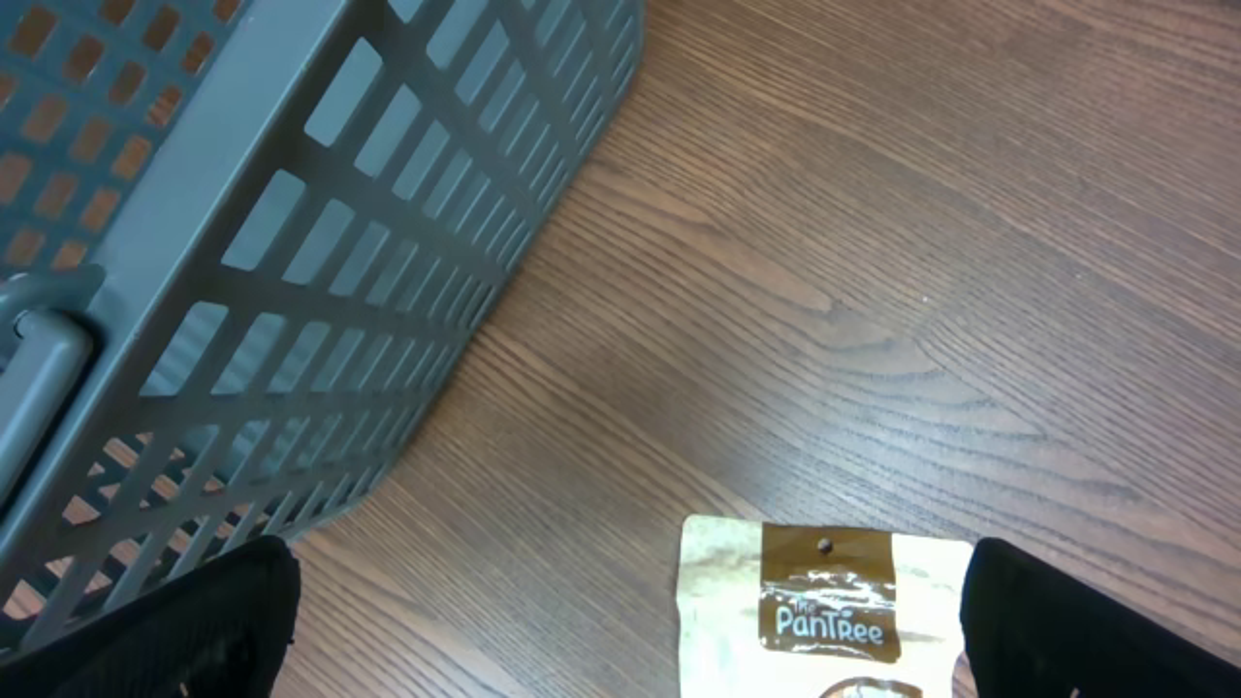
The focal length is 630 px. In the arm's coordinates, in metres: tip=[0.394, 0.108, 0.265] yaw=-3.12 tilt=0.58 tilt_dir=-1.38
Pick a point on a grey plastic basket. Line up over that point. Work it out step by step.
Grey plastic basket: pixel (324, 146)
Going straight down, the gripper lands at: (672, 461)
Error right in the picture ≈ -0.078 m
Error up in the picture ≈ 0.089 m
Picture right, in the arm's axes = (cos(yaw), sin(yaw)) = (cos(-3.12), sin(-3.12)) = (-1.000, -0.022)
Picture up, in the arm's axes = (-sin(yaw), cos(yaw)) = (0.022, -1.000)
Move = error right · picture right + error up · picture up = -0.078 · (-1.000, -0.022) + 0.089 · (0.022, -1.000) = (0.080, -0.087) m
Goal = tip + move = (0.394, 0.108) + (0.080, -0.087) = (0.474, 0.021) m
Length of the move = √(0.080² + (-0.087)²) = 0.118 m
Already lined up (within 0.02 m)? 0.118 ≥ 0.02, so no
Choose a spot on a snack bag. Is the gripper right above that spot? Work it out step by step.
Snack bag: pixel (821, 607)
Going straight down, the gripper lands at: (672, 461)
Error right in the picture ≈ 0.080 m
Error up in the picture ≈ -0.077 m
Picture right, in the arm's axes = (cos(yaw), sin(yaw)) = (cos(-3.12), sin(-3.12)) = (-1.000, -0.022)
Picture up, in the arm's axes = (-sin(yaw), cos(yaw)) = (0.022, -1.000)
Move = error right · picture right + error up · picture up = 0.080 · (-1.000, -0.022) + (-0.077) · (0.022, -1.000) = (-0.082, 0.075) m
Goal = tip + move = (0.394, 0.108) + (-0.082, 0.075) = (0.312, 0.183) m
Length of the move = √((-0.082)² + 0.075²) = 0.111 m
Lined up (within 0.02 m)? 0.111 ≥ 0.02, so no
